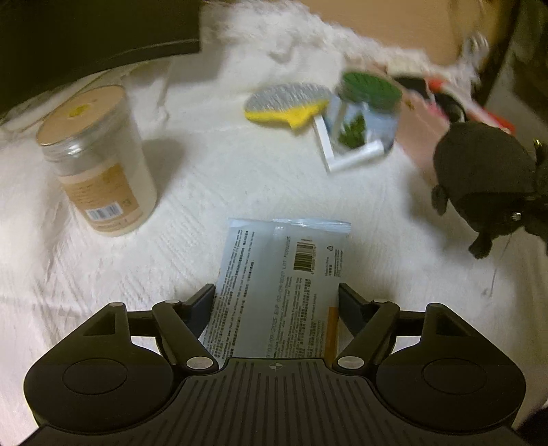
Compared with the surface at <236, 209>, is the surface at <176, 58> closer to the camera? Return a boolean. false
Compared with the surface at <441, 51>, is the surface at <410, 145> closer to the camera? Return a boolean. true
Compared with the surface at <285, 87>, is the surface at <176, 268> closer to the camera? Return a boolean. true
camera to the surface at <205, 247> distance pls about 7.2 inches
How far off is the surface at <236, 209> from the surface at <285, 87>? about 7.7 inches
Calculate the distance from the surface at <176, 268> to the surface at <441, 51>. about 22.3 inches
